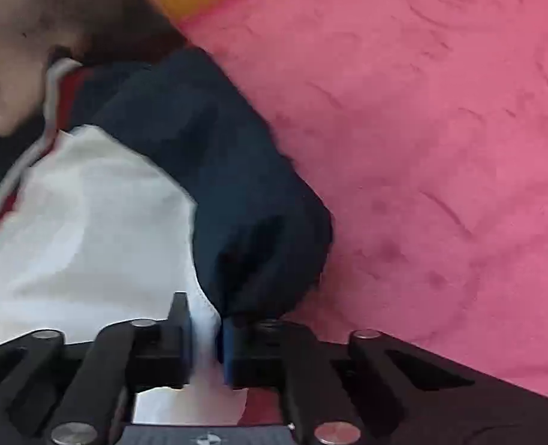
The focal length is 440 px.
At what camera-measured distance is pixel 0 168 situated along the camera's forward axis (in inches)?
11.58

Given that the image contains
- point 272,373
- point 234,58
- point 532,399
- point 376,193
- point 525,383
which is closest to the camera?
point 532,399

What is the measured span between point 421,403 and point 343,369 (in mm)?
24

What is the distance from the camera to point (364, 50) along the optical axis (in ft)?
0.780

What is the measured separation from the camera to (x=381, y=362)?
0.255 feet

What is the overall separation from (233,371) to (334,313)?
9.4 centimetres

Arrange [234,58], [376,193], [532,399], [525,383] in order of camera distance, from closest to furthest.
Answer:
1. [532,399]
2. [525,383]
3. [376,193]
4. [234,58]

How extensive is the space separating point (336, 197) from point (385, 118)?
49 millimetres

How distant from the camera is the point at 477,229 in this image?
16.7cm

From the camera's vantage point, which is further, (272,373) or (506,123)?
(506,123)

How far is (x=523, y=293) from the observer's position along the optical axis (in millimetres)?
148

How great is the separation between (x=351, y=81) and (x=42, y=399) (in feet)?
0.711

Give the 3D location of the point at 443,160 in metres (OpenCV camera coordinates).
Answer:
(0.078, -0.026, 0.187)

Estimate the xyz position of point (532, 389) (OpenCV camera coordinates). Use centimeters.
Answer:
(9.6, 6.1, 13.1)

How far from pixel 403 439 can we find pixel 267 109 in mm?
218

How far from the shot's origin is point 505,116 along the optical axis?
181 mm

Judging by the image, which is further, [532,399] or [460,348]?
[460,348]

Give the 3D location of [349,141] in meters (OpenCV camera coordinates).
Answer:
(0.038, -0.039, 0.215)

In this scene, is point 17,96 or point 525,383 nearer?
point 525,383

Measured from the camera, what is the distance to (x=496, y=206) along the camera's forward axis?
167mm

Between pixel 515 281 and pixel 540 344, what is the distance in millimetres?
27

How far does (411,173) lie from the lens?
0.192 m

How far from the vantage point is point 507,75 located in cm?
18.9
